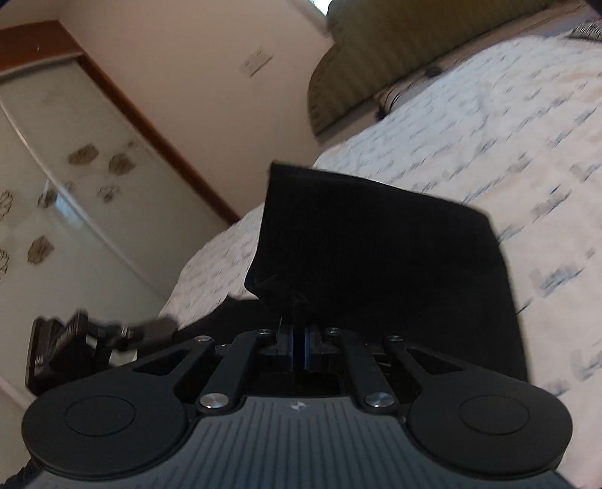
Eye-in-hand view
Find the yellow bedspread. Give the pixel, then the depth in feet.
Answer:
I can't find the yellow bedspread in this picture.
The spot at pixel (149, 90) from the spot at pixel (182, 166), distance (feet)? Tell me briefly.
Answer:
They're about 1.7 feet apart.
